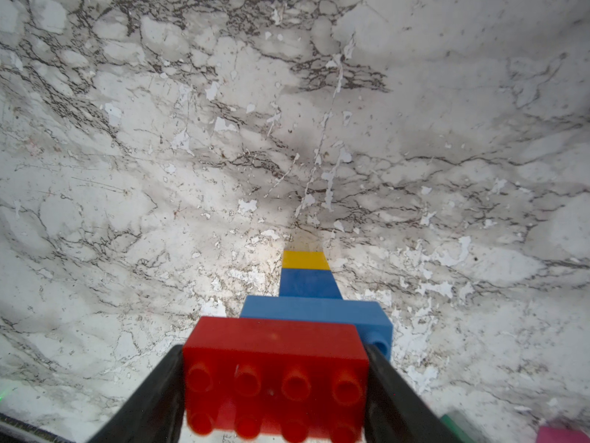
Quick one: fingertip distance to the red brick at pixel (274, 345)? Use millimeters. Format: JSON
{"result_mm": 21}
